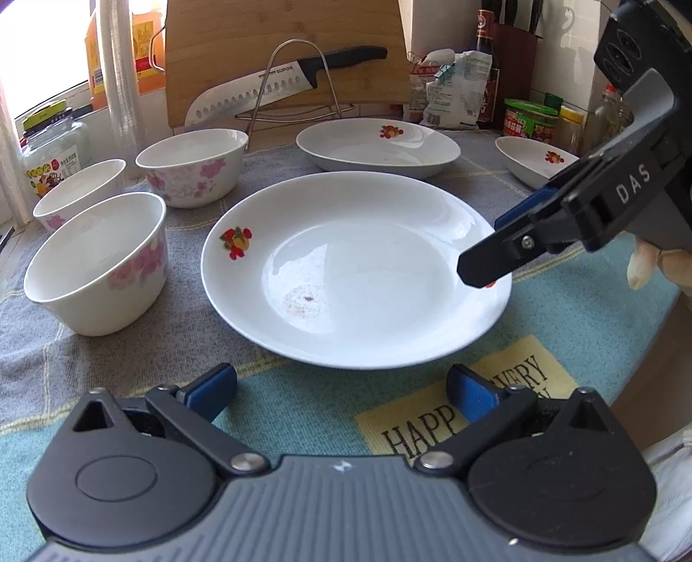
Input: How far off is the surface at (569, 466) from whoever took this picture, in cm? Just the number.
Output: 4.7
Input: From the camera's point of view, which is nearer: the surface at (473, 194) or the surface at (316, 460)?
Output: surface at (316, 460)
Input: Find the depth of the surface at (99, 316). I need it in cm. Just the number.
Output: 13.6
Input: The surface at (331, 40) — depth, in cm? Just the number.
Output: 35.6
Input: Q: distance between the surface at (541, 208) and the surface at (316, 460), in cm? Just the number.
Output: 11.1
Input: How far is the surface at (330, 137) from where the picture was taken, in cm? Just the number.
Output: 36.7
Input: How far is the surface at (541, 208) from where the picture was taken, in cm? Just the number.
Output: 10.1
